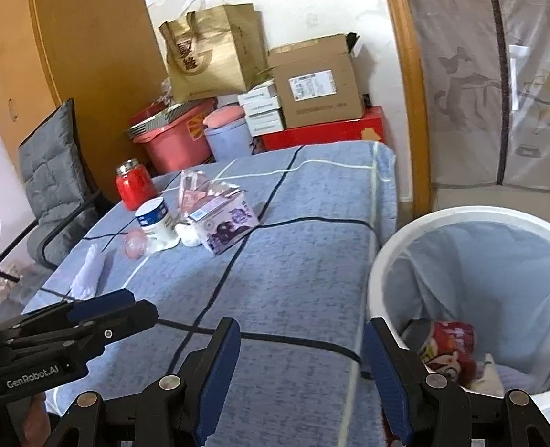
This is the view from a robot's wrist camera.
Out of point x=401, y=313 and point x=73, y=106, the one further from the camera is point x=73, y=106.
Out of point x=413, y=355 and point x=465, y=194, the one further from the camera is point x=465, y=194.
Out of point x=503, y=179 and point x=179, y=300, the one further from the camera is point x=503, y=179.
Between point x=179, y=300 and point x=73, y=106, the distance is 0.716 meters.
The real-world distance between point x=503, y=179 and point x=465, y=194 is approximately 0.229 meters.
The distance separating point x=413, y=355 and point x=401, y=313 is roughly 0.241 meters.
